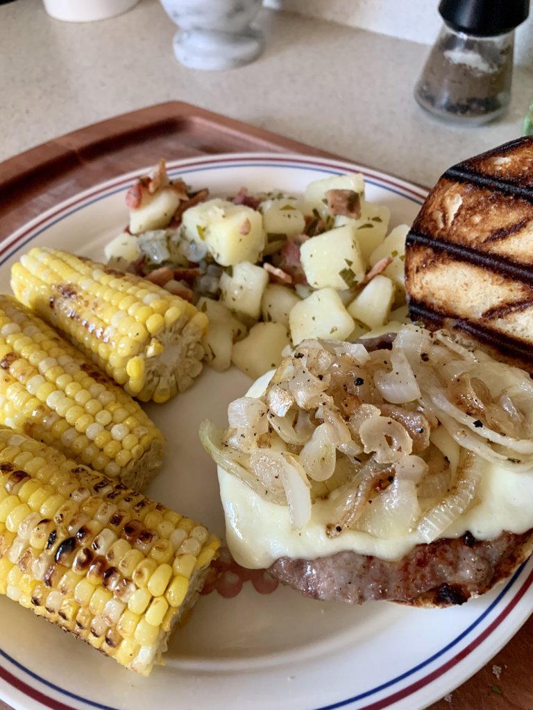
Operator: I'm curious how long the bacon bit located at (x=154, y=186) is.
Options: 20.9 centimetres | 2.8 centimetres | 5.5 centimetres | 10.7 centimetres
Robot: 2.8 centimetres
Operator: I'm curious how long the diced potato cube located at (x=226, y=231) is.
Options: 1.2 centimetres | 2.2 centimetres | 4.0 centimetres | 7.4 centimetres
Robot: 4.0 centimetres
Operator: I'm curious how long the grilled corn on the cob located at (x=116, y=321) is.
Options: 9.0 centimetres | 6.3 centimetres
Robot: 9.0 centimetres
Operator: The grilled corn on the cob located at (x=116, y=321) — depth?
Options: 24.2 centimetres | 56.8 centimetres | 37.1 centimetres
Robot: 37.1 centimetres
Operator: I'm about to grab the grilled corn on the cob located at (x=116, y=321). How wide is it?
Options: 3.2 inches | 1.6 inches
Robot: 1.6 inches
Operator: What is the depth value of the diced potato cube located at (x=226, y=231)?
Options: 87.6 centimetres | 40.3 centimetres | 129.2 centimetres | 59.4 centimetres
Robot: 40.3 centimetres
